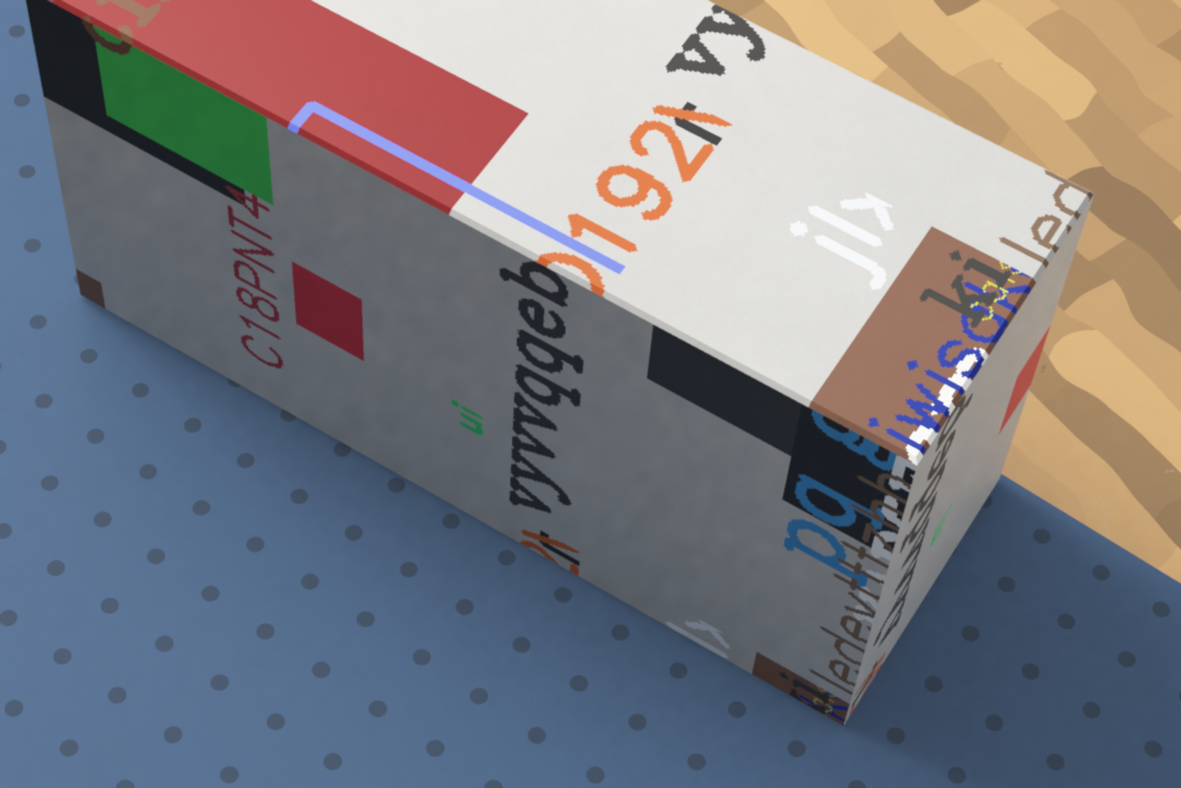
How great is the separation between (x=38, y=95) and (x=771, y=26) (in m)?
0.15

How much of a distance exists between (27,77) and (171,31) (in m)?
0.12

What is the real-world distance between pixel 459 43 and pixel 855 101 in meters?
0.07

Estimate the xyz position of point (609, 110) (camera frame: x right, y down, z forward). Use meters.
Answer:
(0.003, -0.047, 0.463)

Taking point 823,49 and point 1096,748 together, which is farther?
point 823,49

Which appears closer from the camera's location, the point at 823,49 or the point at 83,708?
the point at 83,708

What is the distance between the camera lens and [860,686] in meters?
0.50

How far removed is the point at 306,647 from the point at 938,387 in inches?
5.40

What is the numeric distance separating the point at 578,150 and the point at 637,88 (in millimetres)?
17

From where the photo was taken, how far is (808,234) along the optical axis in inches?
17.76

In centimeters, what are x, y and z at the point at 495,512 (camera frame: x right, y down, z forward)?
(-1.7, 2.2, 52.0)

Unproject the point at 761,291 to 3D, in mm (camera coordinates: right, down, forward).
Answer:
(27, -16, 445)

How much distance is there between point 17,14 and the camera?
1.924 feet

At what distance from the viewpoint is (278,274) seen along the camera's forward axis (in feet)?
1.63

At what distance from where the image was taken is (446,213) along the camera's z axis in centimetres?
45.1

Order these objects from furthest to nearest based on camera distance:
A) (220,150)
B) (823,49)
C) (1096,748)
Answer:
(823,49)
(1096,748)
(220,150)

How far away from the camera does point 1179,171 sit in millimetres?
579

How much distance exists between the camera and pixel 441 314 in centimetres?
47.6

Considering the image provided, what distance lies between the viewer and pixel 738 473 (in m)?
0.46

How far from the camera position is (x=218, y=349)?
0.53 m

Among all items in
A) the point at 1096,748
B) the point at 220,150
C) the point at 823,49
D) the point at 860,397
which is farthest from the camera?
the point at 823,49

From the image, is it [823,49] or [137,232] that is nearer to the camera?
[137,232]

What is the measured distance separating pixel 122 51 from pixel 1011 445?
18.7cm
